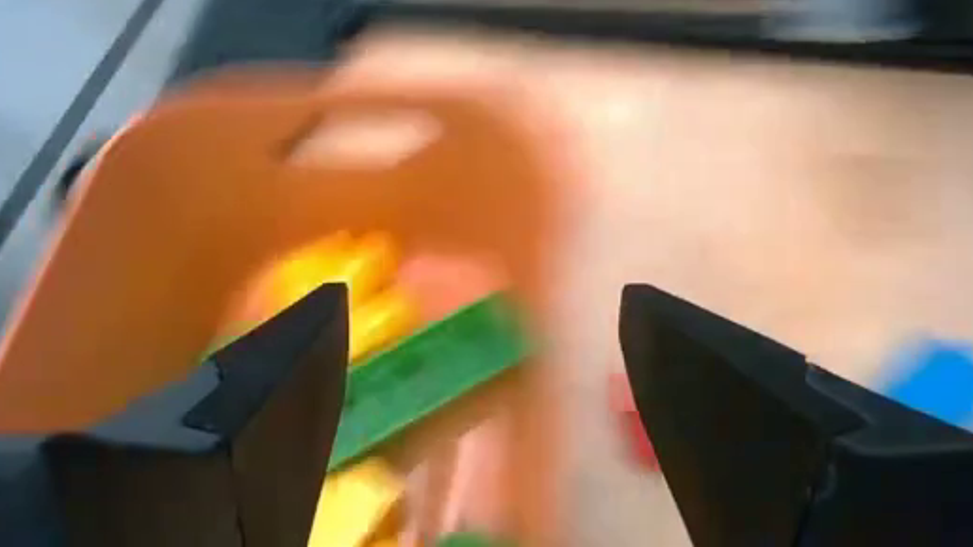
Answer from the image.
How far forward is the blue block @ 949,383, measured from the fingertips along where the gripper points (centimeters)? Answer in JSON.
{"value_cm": 10.9}
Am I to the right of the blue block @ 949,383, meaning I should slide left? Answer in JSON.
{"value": false}
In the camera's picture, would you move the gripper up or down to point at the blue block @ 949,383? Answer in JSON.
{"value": "down"}
